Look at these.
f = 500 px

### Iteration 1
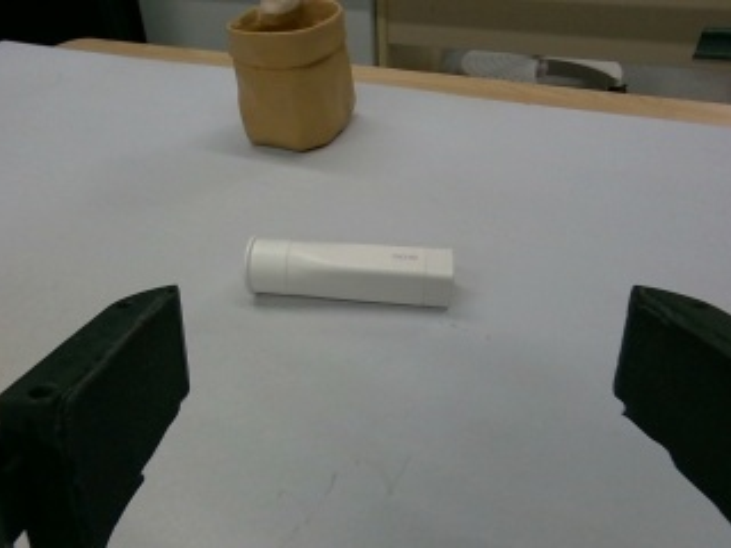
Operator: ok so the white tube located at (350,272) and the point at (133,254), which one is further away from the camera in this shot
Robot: point at (133,254)
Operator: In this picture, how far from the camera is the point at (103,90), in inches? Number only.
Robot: 17.4
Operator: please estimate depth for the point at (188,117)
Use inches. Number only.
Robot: 15.0

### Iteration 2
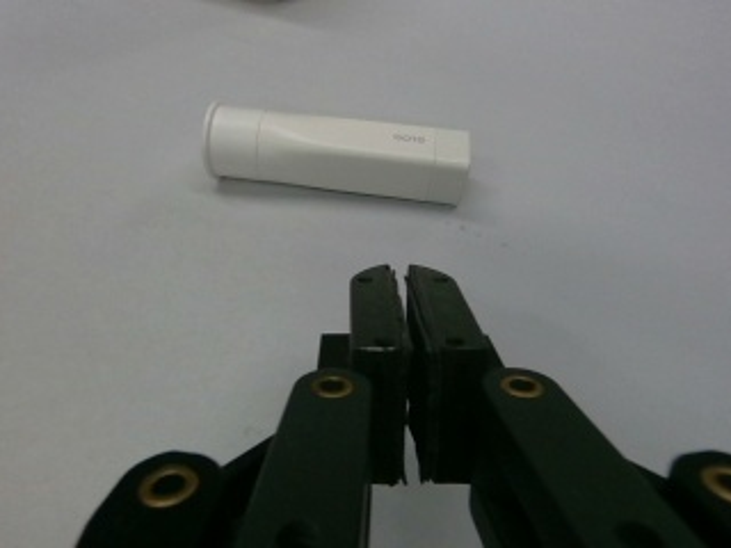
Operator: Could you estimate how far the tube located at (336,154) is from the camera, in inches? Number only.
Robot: 6.5

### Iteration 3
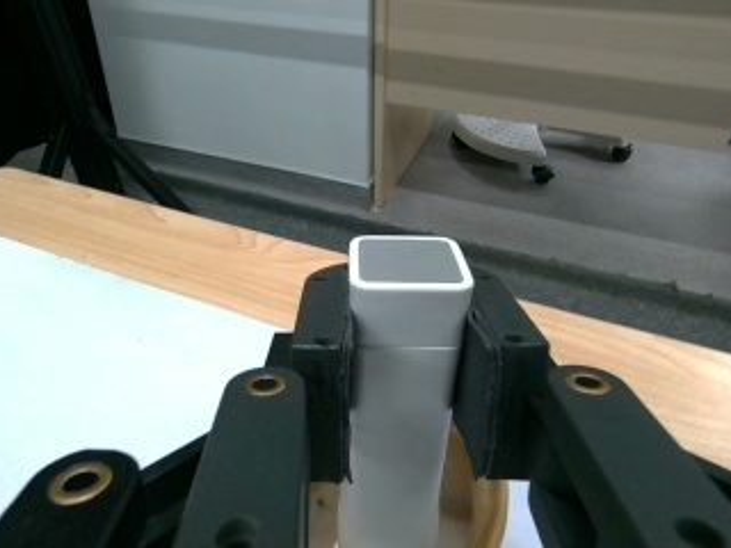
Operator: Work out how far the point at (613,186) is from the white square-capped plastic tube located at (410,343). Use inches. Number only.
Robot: 68.8
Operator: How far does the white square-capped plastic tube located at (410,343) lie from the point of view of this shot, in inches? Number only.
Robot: 3.5
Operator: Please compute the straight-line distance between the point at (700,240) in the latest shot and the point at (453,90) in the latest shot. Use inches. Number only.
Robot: 32.4
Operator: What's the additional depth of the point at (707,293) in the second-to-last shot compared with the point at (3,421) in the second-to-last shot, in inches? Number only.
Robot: 1.1
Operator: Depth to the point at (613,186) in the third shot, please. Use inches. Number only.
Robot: 63.6
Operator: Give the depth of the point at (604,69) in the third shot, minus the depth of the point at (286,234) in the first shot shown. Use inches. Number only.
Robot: 31.7
